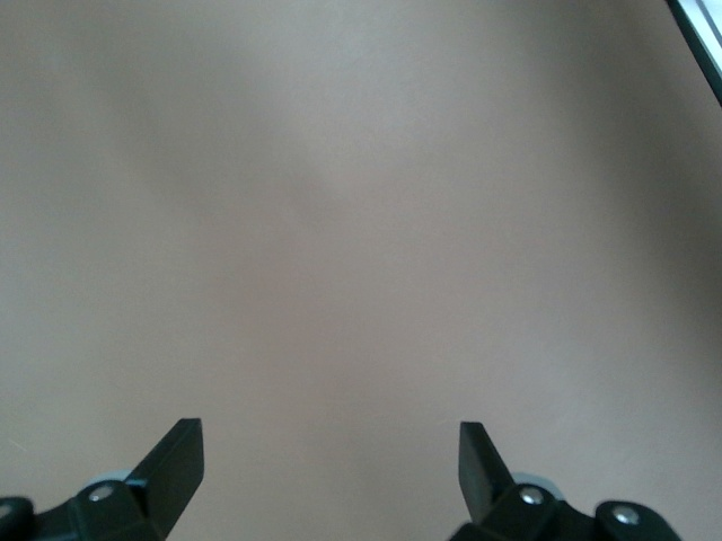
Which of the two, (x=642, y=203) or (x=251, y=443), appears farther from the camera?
(x=251, y=443)

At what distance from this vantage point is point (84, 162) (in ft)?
1.490

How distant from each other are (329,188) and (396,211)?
6.9 centimetres

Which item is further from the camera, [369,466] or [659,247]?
[369,466]

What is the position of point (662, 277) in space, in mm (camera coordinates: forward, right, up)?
(401, 277, -5)

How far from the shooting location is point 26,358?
478 mm

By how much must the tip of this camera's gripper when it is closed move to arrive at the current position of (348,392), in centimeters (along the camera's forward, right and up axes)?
(27.6, -0.5, -6.2)

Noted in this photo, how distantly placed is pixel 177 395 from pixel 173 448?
370mm

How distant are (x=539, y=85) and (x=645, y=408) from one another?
32.0 centimetres

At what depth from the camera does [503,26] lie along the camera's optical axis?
1.311 ft

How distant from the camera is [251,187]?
1.433ft

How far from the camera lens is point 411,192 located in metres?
0.420

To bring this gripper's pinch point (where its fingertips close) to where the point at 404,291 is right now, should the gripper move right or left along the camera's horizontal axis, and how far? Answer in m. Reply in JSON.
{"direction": "right", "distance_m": 0.050}

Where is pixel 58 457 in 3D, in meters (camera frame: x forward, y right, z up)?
(0.482, -0.341, -0.206)

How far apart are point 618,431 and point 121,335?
0.513 metres

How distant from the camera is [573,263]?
408 mm

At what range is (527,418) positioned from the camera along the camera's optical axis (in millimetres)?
423

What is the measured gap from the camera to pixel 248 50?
0.427m

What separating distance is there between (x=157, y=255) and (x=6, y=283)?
0.595 feet

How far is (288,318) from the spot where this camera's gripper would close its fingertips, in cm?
28.6

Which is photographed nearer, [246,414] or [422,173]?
[422,173]

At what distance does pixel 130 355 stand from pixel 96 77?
0.292 meters

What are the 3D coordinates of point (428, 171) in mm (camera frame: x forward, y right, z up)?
(417, 61, 96)

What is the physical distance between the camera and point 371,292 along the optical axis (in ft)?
1.414

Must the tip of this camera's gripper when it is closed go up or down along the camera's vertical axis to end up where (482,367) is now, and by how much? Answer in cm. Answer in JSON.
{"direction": "down", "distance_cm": 3.4}
